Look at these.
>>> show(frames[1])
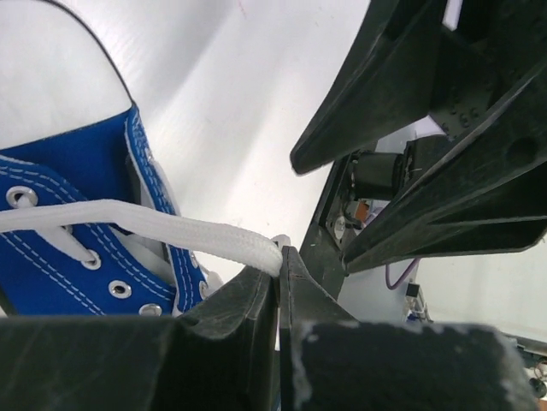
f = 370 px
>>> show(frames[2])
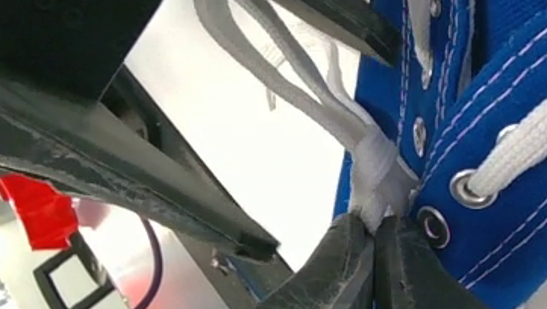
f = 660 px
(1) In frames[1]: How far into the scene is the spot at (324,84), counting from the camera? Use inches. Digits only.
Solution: 16.1
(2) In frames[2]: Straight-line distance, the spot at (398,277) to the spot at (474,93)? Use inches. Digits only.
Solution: 1.4
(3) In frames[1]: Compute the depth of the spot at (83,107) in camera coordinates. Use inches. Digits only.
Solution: 7.5
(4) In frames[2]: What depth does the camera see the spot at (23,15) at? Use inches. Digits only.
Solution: 6.4
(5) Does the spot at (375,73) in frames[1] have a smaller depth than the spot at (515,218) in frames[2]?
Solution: no
